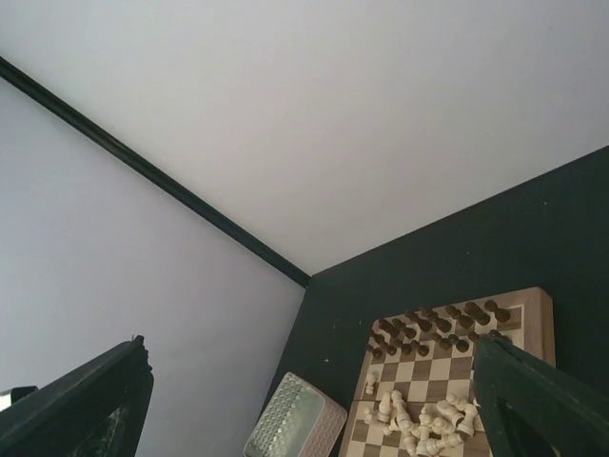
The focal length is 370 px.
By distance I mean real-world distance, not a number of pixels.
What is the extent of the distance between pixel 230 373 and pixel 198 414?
0.378ft

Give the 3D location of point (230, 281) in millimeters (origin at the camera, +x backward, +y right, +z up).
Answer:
(-1002, -188, -139)

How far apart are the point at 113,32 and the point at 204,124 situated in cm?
22.8

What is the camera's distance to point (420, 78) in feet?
1.849

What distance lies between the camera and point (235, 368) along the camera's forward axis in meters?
0.923

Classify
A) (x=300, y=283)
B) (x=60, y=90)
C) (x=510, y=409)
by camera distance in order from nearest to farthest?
(x=510, y=409) → (x=60, y=90) → (x=300, y=283)

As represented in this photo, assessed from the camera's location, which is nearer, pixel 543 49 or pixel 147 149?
pixel 543 49

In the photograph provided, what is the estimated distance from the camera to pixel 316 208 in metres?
0.879

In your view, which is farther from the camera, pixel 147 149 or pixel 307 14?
pixel 147 149

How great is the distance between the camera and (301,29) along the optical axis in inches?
22.33

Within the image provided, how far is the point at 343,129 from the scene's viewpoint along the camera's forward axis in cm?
68.2

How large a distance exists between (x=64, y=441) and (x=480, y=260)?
2.006 feet

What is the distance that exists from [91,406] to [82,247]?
0.885 m

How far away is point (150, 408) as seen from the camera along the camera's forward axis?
0.792m

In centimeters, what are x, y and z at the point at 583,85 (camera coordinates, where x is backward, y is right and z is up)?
(-49.4, 38.0, 19.4)

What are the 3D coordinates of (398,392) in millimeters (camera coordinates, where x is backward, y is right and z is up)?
(-506, 133, -222)

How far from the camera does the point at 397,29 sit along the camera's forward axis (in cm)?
52.1

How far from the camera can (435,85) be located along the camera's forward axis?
1.848 ft

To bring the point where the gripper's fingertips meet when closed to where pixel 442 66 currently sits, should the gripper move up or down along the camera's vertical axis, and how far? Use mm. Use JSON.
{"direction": "up", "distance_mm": 271}

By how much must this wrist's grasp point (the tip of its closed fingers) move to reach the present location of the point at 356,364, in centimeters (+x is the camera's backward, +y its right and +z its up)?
(-57.6, 9.8, -21.0)

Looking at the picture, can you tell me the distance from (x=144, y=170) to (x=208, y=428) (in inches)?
25.26

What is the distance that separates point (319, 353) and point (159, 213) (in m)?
0.533

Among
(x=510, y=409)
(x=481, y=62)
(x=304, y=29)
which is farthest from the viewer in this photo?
(x=304, y=29)

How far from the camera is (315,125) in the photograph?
697mm

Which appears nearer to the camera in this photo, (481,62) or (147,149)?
(481,62)

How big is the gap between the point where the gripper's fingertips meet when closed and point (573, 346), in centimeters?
43.1

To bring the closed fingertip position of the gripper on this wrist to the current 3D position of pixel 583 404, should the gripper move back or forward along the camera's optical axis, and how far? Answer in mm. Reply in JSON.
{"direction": "back", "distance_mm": 36}
